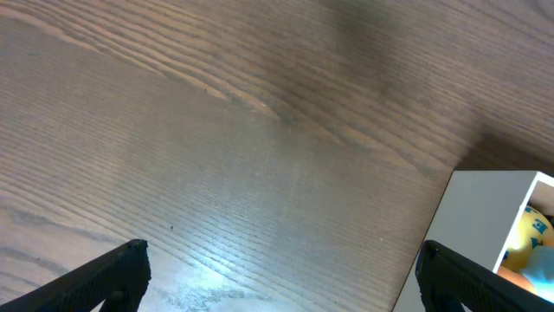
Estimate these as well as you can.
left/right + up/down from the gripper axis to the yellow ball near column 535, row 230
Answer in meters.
It's 0.228 meters right and 0.095 meters down in the gripper's frame.
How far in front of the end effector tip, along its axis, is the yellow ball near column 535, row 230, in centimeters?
Roughly 12.3 centimeters ahead of the tips.
